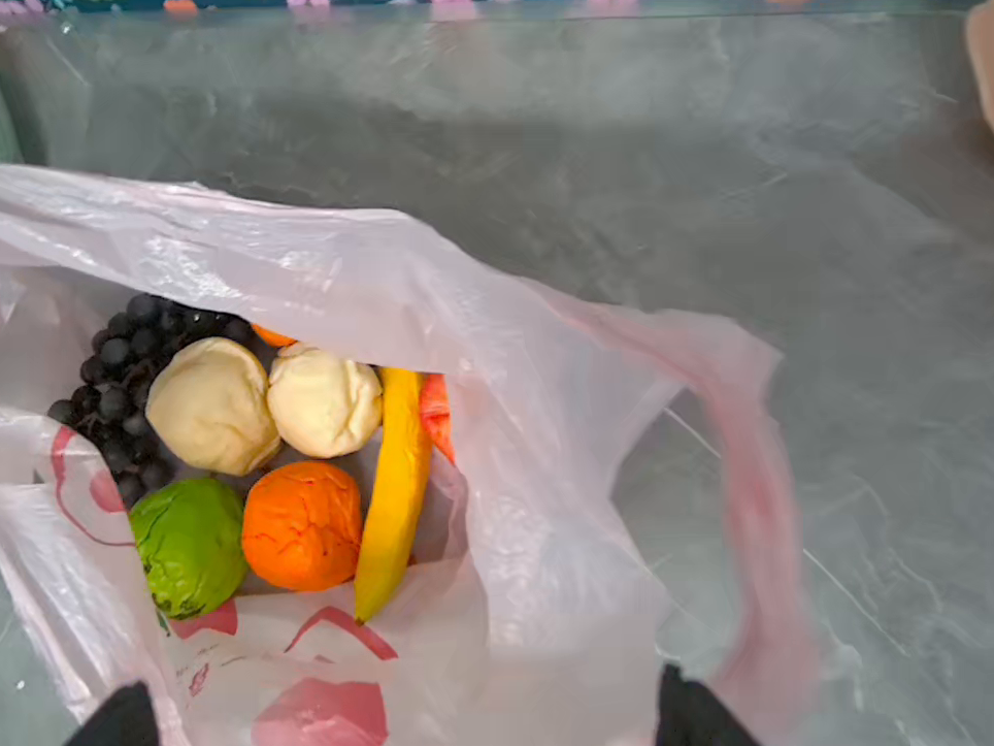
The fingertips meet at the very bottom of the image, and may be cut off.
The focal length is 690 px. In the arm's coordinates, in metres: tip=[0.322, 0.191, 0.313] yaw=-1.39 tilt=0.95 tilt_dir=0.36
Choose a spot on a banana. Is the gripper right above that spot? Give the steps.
Banana: pixel (395, 489)
Where the gripper would land: (531, 698)
Gap right in the image ≈ -0.061 m
Gap up in the image ≈ 0.095 m
Image right, in the arm's axes = (cos(yaw), sin(yaw)) = (cos(-1.39), sin(-1.39)) = (0.180, -0.984)
Image up, in the arm's axes = (-sin(yaw), cos(yaw)) = (0.984, 0.180)
Move = gap right × image right + gap up × image up = -0.061 × (0.180, -0.984) + 0.095 × (0.984, 0.180) = (0.082, 0.077) m
New position = tip + move = (0.322, 0.191) + (0.082, 0.077) = (0.404, 0.268) m
Distance to move = √(0.082² + 0.077²) = 0.112 m
Lined up (within 0.02 m)? 0.112 ≥ 0.02, so no
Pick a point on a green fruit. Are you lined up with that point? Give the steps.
Green fruit: pixel (189, 546)
Where the gripper would land: (531, 698)
Gap right in the image ≈ -0.168 m
Gap up in the image ≈ 0.068 m
Image right, in the arm's axes = (cos(yaw), sin(yaw)) = (cos(-1.39), sin(-1.39)) = (0.180, -0.984)
Image up, in the arm's axes = (-sin(yaw), cos(yaw)) = (0.984, 0.180)
Move = gap right × image right + gap up × image up = -0.168 × (0.180, -0.984) + 0.068 × (0.984, 0.180) = (0.037, 0.178) m
New position = tip + move = (0.322, 0.191) + (0.037, 0.178) = (0.359, 0.369) m
Distance to move = √(0.037² + 0.178²) = 0.182 m
Lined up (within 0.02 m)? 0.182 ≥ 0.02, so no
